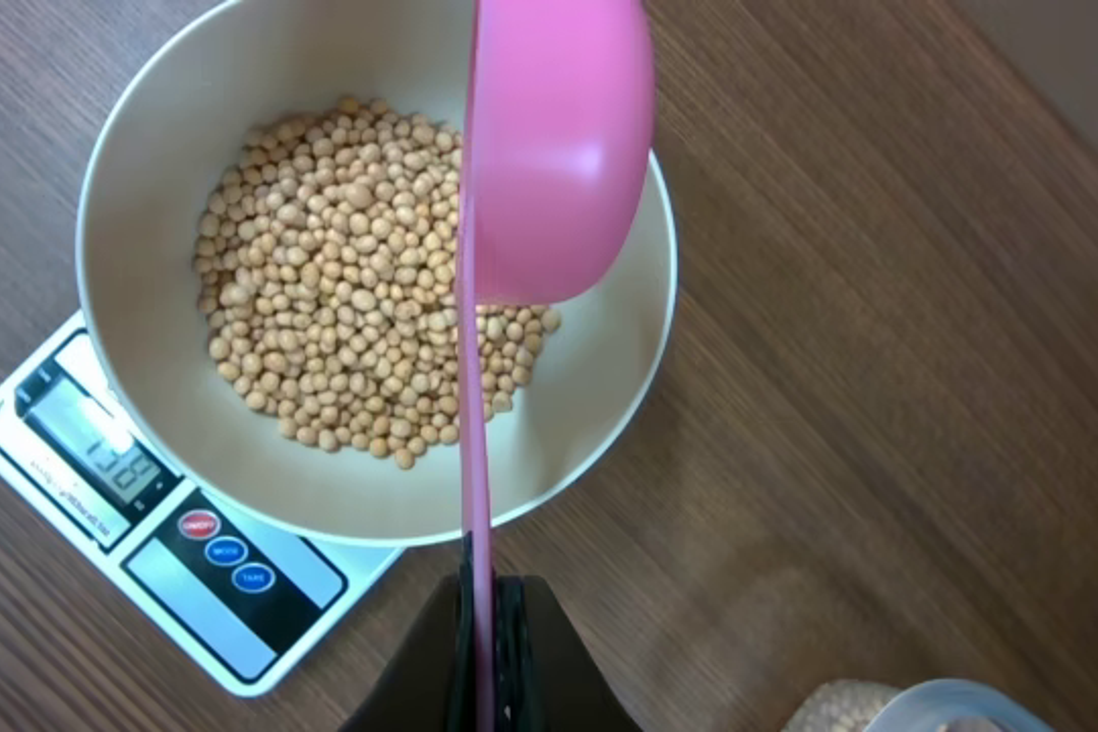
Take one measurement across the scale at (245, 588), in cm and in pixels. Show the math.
Actual size ≈ 15.1 cm
Edges: (32, 356), (326, 631)
Size in pixels = √((326 - 32)² + (631 - 356)²) = 403 px
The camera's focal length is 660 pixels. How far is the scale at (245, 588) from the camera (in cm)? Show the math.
Depth = focal length × actual size / size in pixels = 660 × 15.1 / 403 = 24.7 cm
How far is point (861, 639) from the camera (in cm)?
30.3
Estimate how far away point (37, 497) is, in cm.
24.2
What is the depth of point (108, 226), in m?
0.181
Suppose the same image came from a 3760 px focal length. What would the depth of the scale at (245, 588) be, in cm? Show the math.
Depth = focal length × actual size / size in pixels = 3760 × 15.1 / 403 = 140.9 cm
